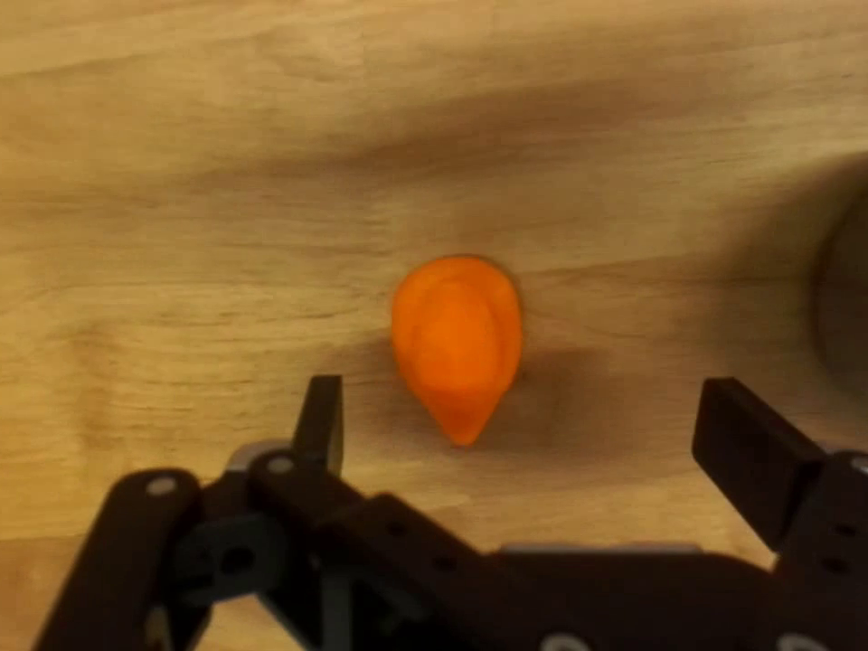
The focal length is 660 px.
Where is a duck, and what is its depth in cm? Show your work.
Position in the image: (458, 344)
Edges: (457, 256), (457, 446)
Size in the image = 446 − 256 = 190 px
Real size ≈ 5.5 cm
Depth = focal length × real size / size in the image = 660 × 5.5 / 190 = 19.1 cm
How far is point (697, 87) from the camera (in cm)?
17.8
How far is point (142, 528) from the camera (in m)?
0.10
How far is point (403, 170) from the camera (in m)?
0.19
